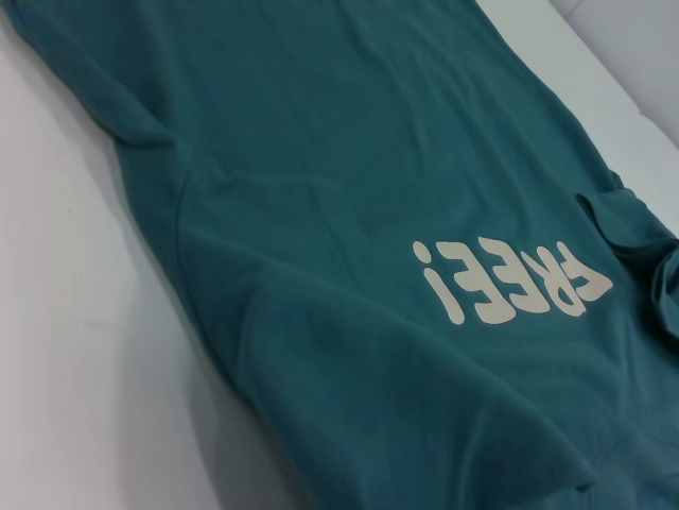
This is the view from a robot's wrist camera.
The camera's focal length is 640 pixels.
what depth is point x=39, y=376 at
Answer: Roughly 18.9 centimeters.
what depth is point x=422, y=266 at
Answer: Roughly 33.3 centimeters.
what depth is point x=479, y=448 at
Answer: Roughly 23.4 centimeters.
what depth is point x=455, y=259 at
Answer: Roughly 35.5 centimeters.
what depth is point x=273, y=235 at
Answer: Roughly 27.4 centimeters.
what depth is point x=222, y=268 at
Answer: Roughly 23.3 centimeters.
